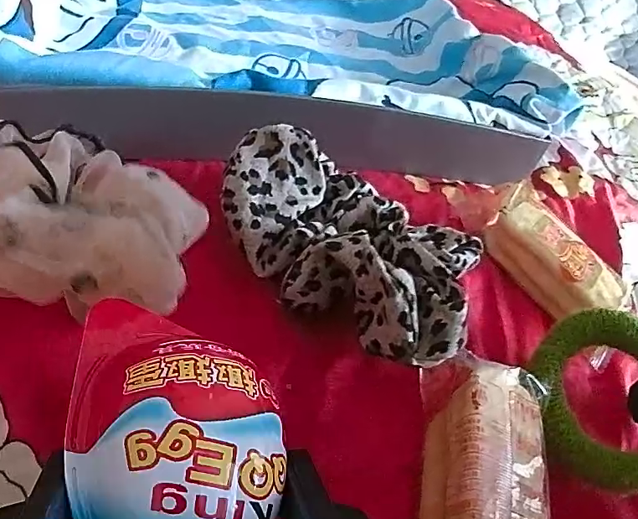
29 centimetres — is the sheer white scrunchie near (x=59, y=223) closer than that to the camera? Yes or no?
yes
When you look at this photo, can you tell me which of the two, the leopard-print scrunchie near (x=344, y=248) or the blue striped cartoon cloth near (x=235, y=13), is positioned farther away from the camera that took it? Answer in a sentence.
Between the leopard-print scrunchie near (x=344, y=248) and the blue striped cartoon cloth near (x=235, y=13), the more distant from the lens is the blue striped cartoon cloth.
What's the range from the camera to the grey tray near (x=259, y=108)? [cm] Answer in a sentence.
Seen from the camera, the grey tray near (x=259, y=108) lies at a depth of 21.5 centimetres.
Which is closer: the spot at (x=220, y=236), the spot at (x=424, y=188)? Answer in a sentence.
Of the spot at (x=424, y=188) and the spot at (x=220, y=236), the one nearer the lens is the spot at (x=220, y=236).
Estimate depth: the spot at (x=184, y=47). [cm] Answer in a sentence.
The distance between the lens and the spot at (x=184, y=47) is 27.9 centimetres.
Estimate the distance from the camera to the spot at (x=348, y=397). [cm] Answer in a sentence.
By my estimate, the spot at (x=348, y=397) is 16.4 centimetres from the camera.
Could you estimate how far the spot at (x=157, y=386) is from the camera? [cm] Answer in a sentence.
The distance from the camera to the spot at (x=157, y=386) is 9.4 centimetres.
